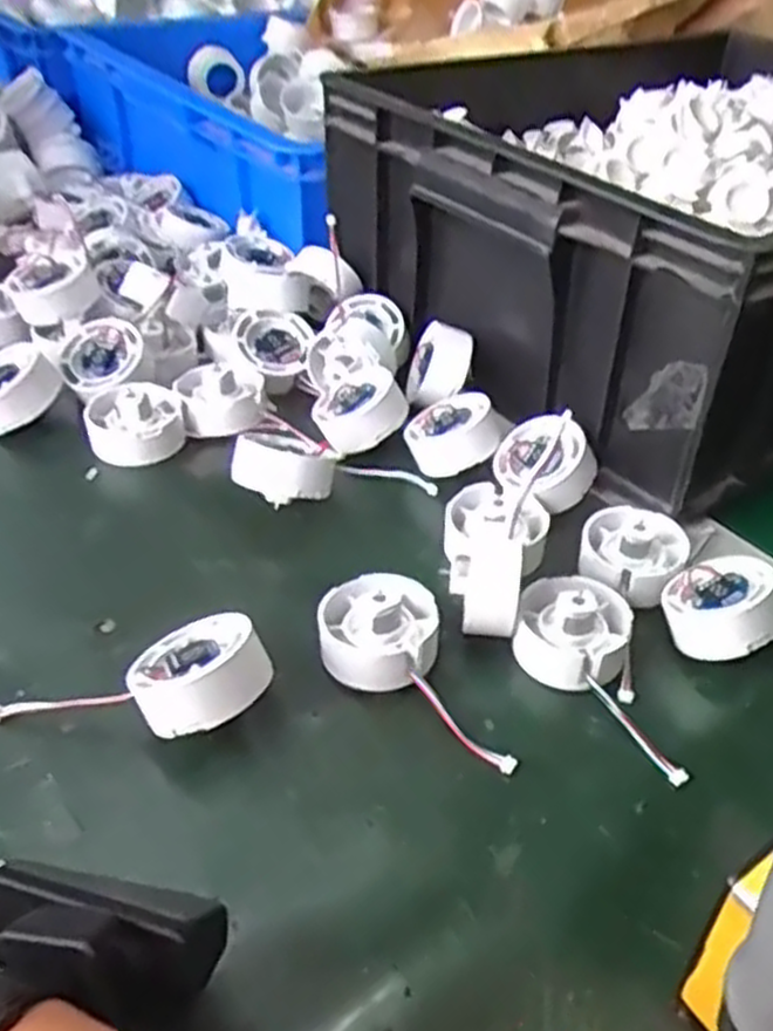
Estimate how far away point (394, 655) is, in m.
0.384
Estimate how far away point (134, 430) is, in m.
0.526
